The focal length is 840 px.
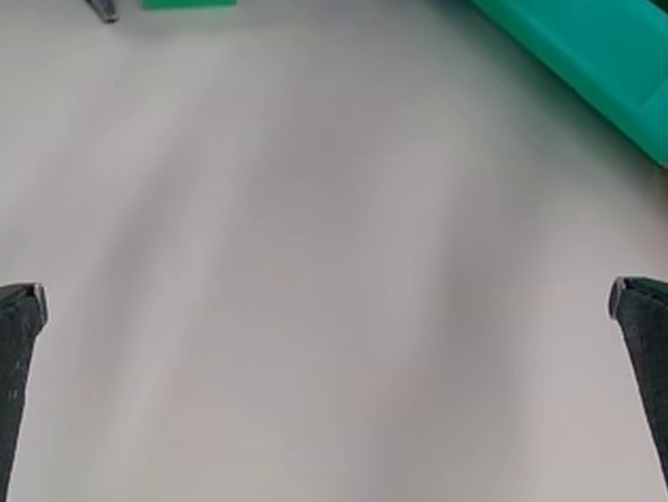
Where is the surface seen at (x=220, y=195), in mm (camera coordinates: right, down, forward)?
(-31, -15, 228)

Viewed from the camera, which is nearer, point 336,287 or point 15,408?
point 15,408

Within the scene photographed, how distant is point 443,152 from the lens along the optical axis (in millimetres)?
244

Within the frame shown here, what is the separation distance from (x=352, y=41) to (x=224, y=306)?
0.114m

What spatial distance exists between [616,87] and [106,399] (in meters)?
0.155

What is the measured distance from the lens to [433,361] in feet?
0.650

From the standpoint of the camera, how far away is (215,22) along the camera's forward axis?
276mm

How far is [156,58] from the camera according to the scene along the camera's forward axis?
0.263 m

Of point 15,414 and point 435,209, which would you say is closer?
point 15,414

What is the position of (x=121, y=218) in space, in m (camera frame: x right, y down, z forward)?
(-0.057, -0.009, 0.220)

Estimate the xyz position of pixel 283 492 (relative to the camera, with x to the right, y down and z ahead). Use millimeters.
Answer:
(-11, 50, 174)

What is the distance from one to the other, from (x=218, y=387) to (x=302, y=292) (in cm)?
3.4

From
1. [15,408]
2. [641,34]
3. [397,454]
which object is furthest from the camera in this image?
[641,34]

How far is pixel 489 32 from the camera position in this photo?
281 millimetres

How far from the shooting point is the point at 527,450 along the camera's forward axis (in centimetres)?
18.5

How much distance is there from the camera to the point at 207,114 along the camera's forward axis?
0.813 ft

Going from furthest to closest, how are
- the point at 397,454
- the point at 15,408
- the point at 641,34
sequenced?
1. the point at 641,34
2. the point at 397,454
3. the point at 15,408

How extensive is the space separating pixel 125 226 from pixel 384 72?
3.88 inches

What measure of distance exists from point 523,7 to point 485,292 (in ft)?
0.294

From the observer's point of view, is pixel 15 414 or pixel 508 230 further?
pixel 508 230

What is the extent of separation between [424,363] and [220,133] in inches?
3.67

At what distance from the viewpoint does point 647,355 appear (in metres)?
0.098

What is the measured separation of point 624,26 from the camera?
227 millimetres
